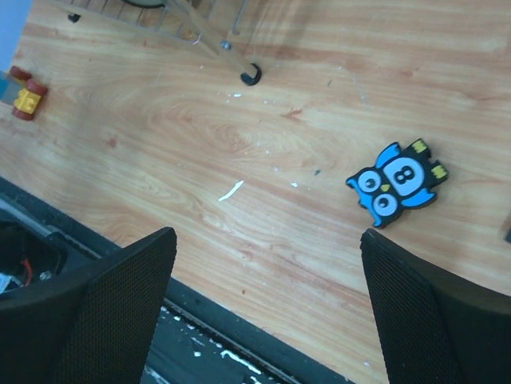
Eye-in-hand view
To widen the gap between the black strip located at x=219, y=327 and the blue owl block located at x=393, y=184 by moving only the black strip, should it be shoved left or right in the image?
Left
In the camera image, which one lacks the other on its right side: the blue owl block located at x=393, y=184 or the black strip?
The blue owl block
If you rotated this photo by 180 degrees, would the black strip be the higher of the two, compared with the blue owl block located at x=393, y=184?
Yes
